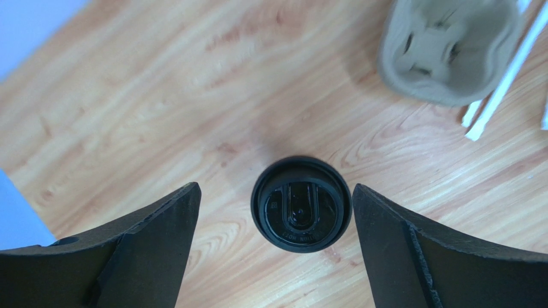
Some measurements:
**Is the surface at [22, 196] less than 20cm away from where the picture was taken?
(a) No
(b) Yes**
a

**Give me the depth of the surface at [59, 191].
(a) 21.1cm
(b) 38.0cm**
b

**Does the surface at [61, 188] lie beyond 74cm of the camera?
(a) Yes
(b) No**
b

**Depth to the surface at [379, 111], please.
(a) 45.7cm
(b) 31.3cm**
b

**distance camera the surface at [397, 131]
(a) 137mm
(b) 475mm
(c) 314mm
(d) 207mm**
c

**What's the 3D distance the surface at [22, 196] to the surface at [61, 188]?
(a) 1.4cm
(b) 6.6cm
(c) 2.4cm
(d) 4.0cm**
b

